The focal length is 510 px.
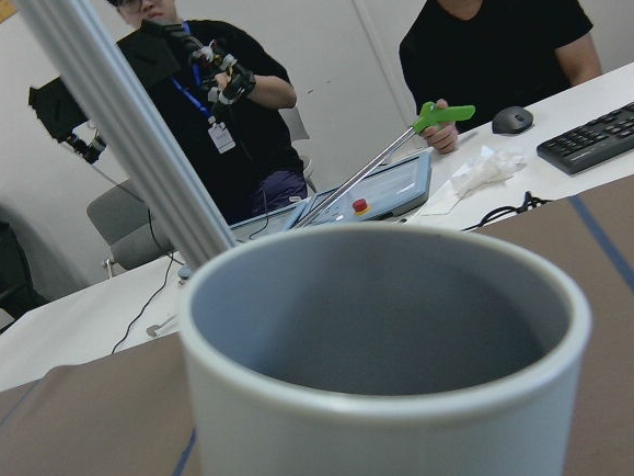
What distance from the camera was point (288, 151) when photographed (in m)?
1.676

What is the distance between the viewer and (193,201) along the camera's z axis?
0.572 m

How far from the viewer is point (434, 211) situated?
2.942 ft

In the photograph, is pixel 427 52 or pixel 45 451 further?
pixel 427 52

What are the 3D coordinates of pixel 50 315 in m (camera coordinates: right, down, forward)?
(-0.800, 0.232, 1.520)

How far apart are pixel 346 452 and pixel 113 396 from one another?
24.37 inches

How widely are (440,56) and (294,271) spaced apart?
52.61 inches

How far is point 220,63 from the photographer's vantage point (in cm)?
123.7

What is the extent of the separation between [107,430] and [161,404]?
6.9 cm

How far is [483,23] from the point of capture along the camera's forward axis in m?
1.292

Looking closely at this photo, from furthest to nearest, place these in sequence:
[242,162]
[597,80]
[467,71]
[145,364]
[242,162] → [467,71] → [597,80] → [145,364]

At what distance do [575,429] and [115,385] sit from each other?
547 millimetres

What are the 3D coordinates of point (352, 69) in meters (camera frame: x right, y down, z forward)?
(0.162, -0.777, 2.329)

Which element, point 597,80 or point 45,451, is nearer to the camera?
point 45,451

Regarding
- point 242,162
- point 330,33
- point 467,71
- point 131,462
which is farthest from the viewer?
point 330,33

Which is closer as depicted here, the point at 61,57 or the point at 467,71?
the point at 61,57

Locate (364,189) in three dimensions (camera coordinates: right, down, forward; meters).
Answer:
(0.100, -0.104, 1.078)

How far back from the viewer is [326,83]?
236.8 cm

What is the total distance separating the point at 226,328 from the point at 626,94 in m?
1.058

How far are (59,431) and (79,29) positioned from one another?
465 millimetres

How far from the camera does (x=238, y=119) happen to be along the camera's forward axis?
1.591 meters

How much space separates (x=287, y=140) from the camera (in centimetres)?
168.6

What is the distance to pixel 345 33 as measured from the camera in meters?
2.267
